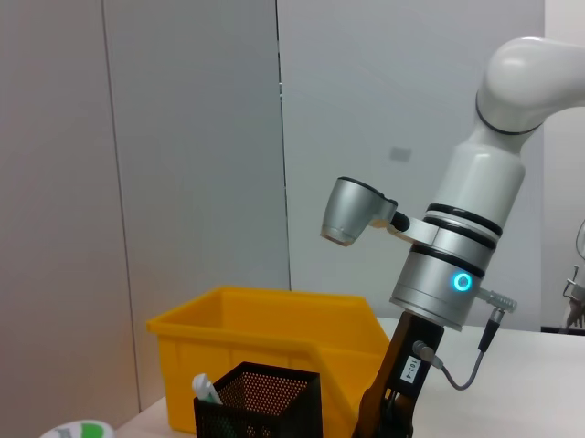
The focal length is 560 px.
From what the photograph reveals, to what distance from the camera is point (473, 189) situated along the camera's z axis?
1.321 ft

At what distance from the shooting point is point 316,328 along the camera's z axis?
2.034 ft

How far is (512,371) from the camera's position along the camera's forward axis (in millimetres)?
678

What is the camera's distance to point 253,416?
0.38m

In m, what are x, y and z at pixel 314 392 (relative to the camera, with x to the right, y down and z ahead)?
(0.022, 0.132, 0.427)

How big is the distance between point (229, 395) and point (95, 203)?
24.0 centimetres

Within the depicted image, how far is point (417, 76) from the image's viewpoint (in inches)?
33.60

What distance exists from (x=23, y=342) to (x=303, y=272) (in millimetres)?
556

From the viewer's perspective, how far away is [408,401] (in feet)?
1.32

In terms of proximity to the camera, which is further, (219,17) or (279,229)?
(279,229)

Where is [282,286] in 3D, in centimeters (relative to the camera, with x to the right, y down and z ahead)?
(-0.6, 11.4, 96.1)

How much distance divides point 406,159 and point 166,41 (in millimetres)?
413

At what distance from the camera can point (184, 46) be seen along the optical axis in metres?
0.69

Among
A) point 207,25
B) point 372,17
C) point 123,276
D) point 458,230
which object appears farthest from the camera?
point 372,17

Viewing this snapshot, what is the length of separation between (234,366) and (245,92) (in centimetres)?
45.0

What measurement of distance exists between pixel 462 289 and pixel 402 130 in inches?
20.61

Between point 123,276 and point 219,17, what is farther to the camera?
point 219,17

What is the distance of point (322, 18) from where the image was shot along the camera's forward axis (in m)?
0.89

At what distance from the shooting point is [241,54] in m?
0.82

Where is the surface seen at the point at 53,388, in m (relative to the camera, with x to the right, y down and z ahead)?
(-0.213, 0.154, 0.515)

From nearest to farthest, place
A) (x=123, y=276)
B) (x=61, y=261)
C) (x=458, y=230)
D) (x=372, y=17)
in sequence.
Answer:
1. (x=458, y=230)
2. (x=61, y=261)
3. (x=123, y=276)
4. (x=372, y=17)

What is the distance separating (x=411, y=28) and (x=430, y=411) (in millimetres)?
554

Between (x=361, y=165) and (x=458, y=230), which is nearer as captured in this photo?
(x=458, y=230)
